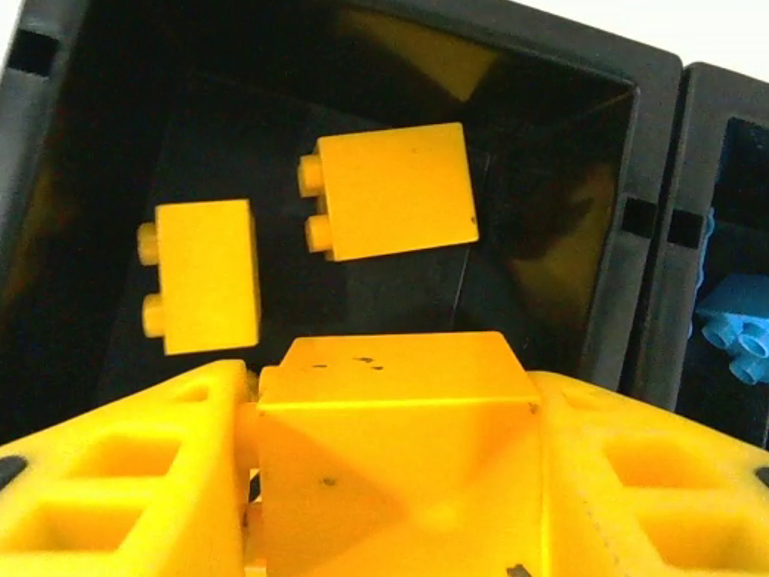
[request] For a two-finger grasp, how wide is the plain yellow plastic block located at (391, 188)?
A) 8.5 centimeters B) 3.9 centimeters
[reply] B
